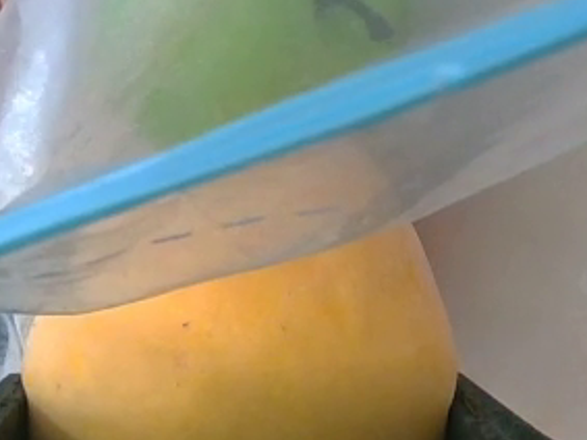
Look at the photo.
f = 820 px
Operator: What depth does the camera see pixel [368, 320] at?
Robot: The depth is 12.2cm.
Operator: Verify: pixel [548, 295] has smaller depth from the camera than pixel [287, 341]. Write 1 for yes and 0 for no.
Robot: 0
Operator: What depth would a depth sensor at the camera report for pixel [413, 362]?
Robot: Pixel [413, 362] sits about 12.3cm away.
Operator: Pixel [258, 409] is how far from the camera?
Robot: 11.2cm from the camera.
